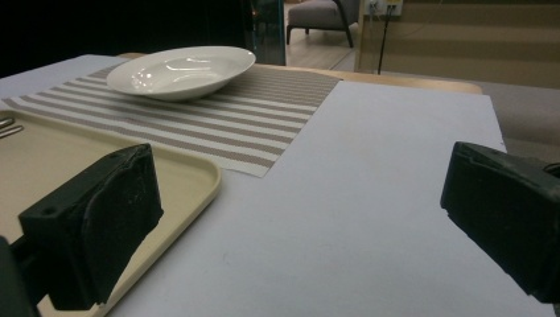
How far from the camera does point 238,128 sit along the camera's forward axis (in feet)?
1.080

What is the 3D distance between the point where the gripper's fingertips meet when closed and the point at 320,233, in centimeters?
9.9

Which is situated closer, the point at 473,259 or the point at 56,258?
the point at 56,258

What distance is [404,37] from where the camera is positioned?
135.3 centimetres

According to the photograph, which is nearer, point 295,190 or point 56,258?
point 56,258

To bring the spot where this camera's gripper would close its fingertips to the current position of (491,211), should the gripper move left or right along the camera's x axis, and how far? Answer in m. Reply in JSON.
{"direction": "right", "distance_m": 0.040}

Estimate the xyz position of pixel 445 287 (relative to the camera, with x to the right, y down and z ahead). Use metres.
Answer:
(0.093, 0.072, 0.159)

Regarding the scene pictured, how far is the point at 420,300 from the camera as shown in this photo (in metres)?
0.154

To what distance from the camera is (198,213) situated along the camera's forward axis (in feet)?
0.686

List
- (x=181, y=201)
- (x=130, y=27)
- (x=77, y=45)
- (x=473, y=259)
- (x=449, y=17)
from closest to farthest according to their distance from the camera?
(x=473, y=259), (x=181, y=201), (x=77, y=45), (x=130, y=27), (x=449, y=17)

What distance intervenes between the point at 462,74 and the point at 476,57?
8.6 cm

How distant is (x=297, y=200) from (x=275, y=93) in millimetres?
223

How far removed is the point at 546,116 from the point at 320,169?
2.057m

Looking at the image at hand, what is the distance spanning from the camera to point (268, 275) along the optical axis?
175 millimetres

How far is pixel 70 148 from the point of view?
0.306 metres

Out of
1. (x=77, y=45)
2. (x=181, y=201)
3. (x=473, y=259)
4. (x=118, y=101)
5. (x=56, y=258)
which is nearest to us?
(x=56, y=258)

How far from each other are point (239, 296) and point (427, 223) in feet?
0.439

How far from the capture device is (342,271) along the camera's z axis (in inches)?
6.81

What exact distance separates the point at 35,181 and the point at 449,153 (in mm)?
382

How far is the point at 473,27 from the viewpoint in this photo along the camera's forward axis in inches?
48.69

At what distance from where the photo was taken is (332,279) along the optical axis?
0.555ft

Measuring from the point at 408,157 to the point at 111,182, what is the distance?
253mm

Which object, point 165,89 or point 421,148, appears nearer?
point 421,148

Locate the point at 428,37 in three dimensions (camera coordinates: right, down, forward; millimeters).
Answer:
(688, -558, 1317)

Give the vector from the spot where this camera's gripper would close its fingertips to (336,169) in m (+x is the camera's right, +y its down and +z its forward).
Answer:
(0.042, 0.004, 0.144)

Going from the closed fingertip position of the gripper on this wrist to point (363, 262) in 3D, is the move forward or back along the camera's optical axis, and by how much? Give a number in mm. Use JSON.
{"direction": "forward", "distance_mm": 65}

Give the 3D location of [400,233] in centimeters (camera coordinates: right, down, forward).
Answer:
(8.2, 5.0, 19.3)
